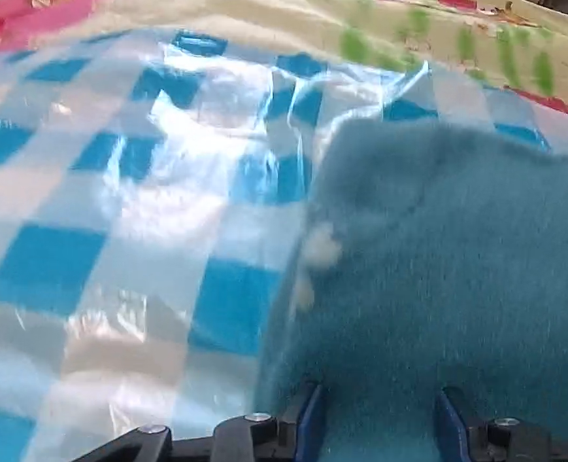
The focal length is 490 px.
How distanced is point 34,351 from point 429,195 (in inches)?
7.44

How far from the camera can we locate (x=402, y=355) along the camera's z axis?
0.143 metres

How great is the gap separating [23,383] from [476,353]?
0.180 metres

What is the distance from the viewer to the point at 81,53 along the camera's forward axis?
42.8 centimetres

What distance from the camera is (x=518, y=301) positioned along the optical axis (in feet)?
0.519

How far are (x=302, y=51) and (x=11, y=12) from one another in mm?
564

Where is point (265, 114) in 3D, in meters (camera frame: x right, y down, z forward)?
(-0.017, -0.094, 0.388)

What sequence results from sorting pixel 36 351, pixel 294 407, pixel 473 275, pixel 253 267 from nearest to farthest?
pixel 294 407
pixel 473 275
pixel 36 351
pixel 253 267

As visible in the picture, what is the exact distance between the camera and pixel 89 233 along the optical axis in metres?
0.253

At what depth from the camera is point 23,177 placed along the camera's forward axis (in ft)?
0.949

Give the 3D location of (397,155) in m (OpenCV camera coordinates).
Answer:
(0.056, -0.038, 0.239)

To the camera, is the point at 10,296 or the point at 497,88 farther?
the point at 497,88

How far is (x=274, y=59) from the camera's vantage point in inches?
18.92

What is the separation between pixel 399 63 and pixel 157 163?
33.1 centimetres

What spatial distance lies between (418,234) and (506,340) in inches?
2.24

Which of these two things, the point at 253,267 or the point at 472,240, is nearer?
the point at 472,240

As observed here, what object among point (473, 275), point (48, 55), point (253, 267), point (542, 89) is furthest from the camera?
point (542, 89)

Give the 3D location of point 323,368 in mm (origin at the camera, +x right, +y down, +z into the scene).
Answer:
(11, 41, 143)

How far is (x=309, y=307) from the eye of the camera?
15.5 cm

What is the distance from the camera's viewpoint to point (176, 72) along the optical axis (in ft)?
1.383

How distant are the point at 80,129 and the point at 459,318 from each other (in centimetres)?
30.4

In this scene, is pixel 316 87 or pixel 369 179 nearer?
pixel 369 179

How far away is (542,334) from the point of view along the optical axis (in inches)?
5.81
